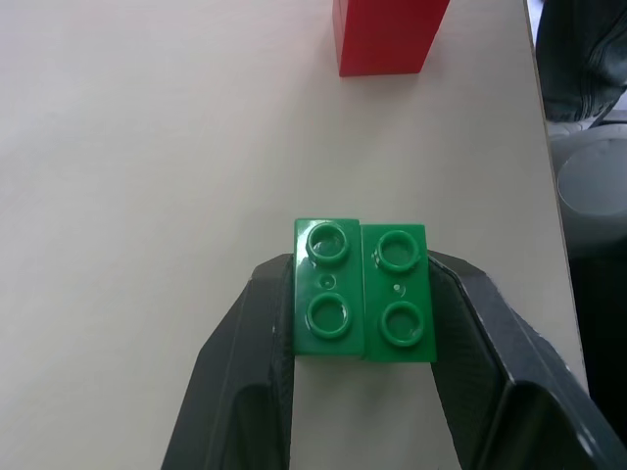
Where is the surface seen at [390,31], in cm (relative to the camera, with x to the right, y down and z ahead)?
(2.4, -6.5, 12.1)

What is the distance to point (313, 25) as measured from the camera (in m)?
0.146

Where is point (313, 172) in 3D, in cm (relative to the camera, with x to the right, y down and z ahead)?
(0.0, -2.1, 12.8)

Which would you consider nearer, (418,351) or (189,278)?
(418,351)

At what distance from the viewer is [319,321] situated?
0.084 metres

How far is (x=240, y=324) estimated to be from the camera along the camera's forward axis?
0.069 m

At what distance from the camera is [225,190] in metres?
0.125

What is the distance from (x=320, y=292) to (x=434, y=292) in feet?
0.082

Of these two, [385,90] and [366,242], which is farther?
[385,90]

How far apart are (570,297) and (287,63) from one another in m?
0.121

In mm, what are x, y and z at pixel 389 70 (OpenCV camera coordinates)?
(27, -59, 137)

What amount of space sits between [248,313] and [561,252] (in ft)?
0.318

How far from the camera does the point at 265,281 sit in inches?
3.18

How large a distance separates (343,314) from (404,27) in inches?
3.62

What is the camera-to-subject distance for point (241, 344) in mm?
66

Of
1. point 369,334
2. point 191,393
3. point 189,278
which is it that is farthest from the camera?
point 189,278

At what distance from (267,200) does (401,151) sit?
0.048m

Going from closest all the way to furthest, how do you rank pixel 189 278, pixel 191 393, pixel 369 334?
pixel 191 393, pixel 369 334, pixel 189 278

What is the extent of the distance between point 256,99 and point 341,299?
3.42 inches

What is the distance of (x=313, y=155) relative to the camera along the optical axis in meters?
0.130

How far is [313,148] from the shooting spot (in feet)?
0.431

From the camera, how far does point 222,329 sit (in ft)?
0.226
